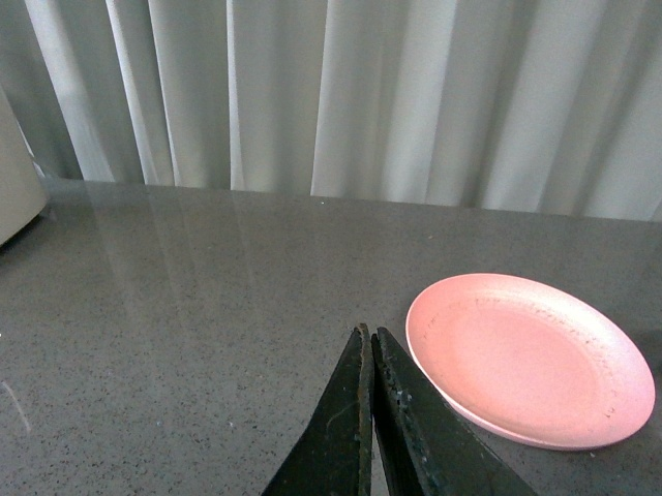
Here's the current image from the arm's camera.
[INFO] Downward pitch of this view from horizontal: 30°
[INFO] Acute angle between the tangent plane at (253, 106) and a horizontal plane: 81°
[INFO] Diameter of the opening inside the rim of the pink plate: 8 inches
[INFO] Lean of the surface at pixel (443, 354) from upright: 86°
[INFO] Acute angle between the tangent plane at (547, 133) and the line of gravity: 4°
